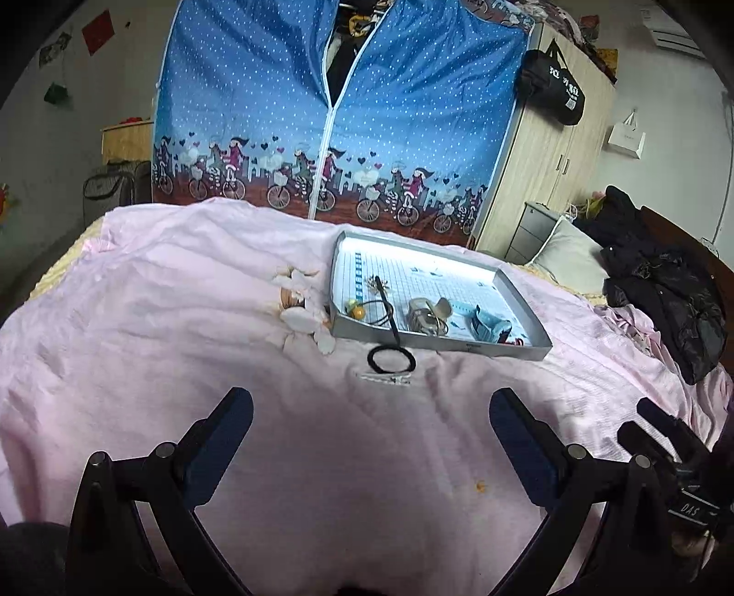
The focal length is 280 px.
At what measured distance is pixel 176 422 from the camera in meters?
0.166

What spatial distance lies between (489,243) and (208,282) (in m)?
1.389

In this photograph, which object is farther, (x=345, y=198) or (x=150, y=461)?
(x=345, y=198)

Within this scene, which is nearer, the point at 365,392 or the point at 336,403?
the point at 336,403

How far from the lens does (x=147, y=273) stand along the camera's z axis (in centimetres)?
27.8

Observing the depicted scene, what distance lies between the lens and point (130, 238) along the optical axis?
0.369 metres

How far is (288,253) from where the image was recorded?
0.443 metres

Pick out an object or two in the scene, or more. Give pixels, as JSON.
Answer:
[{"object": "black hair tie", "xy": [392, 359]}]

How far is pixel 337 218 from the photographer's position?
43.70 inches

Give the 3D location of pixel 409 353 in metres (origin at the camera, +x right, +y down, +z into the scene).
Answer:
(0.050, 0.054, 0.338)

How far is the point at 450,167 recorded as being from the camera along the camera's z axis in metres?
1.031

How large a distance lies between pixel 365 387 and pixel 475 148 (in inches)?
44.97

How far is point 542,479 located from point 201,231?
0.500 meters

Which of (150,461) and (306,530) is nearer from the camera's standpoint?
(150,461)

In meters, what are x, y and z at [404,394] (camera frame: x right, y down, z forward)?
(0.036, 0.086, 0.275)

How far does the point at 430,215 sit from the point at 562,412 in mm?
1026

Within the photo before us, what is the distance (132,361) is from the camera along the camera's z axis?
0.187 metres

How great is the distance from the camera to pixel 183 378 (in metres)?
0.197
